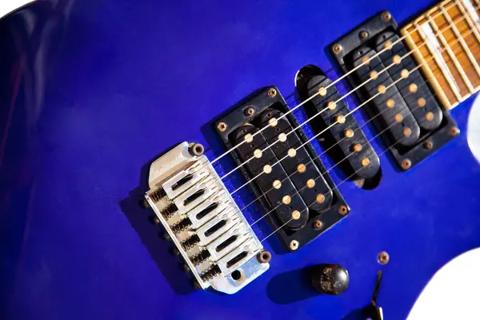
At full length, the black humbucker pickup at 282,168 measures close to 88 mm.
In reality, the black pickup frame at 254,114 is 42 mm wide.
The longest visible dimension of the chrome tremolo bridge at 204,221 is 85 mm.
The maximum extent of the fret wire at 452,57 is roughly 53 mm.
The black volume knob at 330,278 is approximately 21 mm in width.
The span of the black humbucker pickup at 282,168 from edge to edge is 42 mm.
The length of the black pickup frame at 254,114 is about 88 mm.
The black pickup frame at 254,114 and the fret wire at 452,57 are 126 mm apart.
